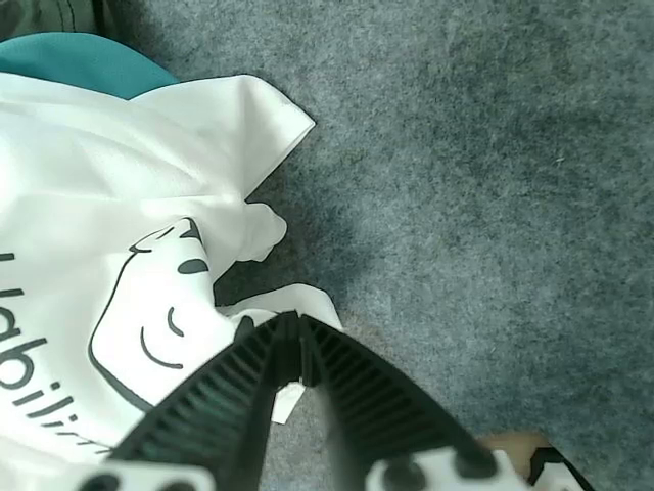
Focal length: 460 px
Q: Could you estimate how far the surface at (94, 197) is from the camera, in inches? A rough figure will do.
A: It's about 6 in away.
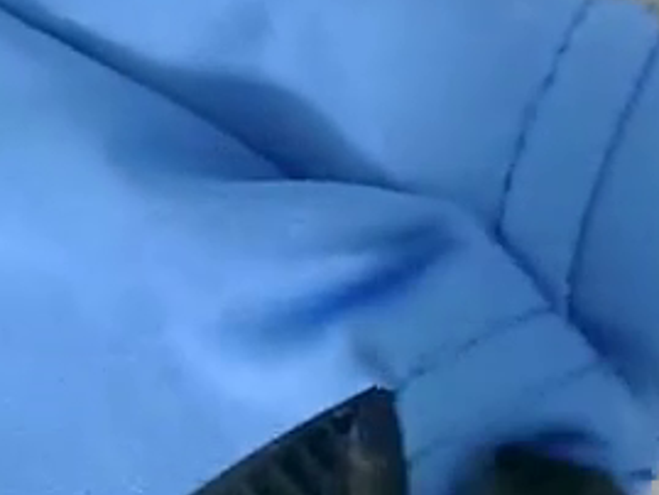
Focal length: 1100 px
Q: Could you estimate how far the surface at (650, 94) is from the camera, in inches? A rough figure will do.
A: It's about 4 in away.
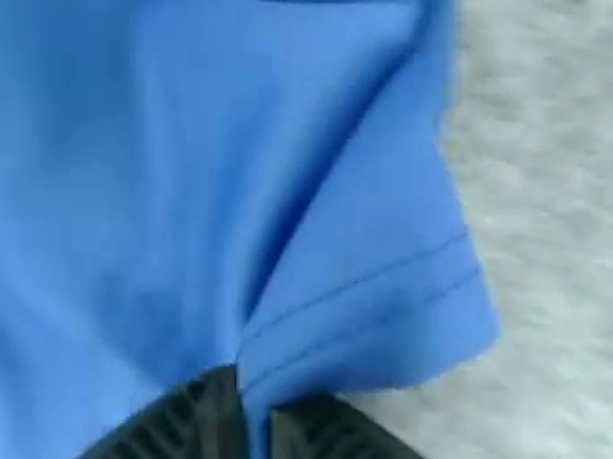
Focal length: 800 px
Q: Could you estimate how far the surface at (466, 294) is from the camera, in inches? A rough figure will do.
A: It's about 5 in away.
